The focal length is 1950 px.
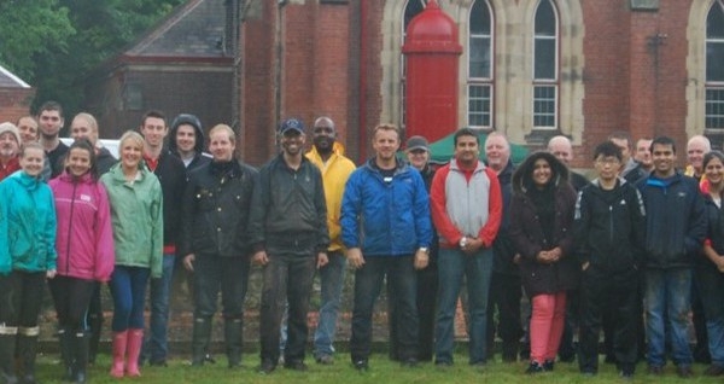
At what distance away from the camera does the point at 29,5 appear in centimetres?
5375

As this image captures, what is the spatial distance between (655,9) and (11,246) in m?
25.8

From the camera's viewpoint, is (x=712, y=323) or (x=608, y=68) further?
(x=608, y=68)

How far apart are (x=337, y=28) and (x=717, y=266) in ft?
70.8

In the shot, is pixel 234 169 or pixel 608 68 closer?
pixel 234 169

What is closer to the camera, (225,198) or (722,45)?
(225,198)

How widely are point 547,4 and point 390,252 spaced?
23712mm

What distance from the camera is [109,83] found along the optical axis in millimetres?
56281

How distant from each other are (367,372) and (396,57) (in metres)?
22.9

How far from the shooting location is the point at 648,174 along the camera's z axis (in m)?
17.8

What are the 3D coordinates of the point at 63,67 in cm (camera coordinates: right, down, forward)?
(-952, -398, 6228)

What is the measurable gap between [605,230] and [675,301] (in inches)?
38.7

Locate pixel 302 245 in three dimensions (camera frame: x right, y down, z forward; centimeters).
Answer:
(-52, 47, 1694)

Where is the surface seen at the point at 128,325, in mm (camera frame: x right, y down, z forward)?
(-1953, 1115, 16344)

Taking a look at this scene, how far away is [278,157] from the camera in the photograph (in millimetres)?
17203

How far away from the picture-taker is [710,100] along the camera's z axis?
4075 cm

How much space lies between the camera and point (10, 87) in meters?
45.0

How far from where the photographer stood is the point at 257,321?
19.4 meters

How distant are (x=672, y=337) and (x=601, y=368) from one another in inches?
27.9

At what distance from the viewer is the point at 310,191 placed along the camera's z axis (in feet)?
55.6

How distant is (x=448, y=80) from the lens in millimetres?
34031
